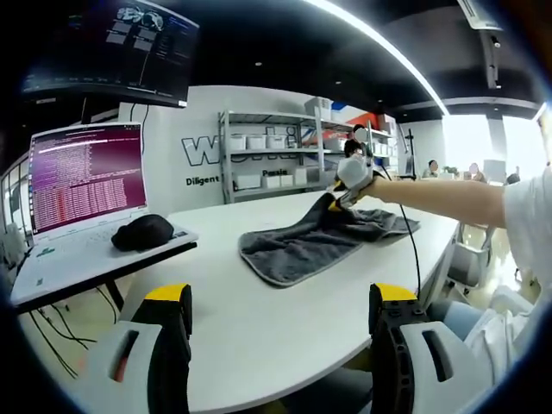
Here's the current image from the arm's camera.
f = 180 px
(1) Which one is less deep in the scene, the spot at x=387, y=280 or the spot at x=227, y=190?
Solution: Looks like the spot at x=387, y=280.
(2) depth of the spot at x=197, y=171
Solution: Approximately 2.65 meters.
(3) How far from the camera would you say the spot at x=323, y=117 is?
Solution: 2.93 meters from the camera.
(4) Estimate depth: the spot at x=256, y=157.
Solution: Its depth is about 3.07 meters.
